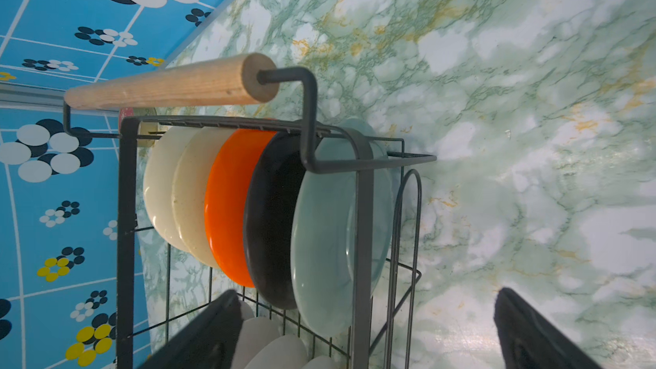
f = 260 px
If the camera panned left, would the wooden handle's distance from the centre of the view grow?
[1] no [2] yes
[1] no
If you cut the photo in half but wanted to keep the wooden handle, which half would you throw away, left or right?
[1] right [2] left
[1] right
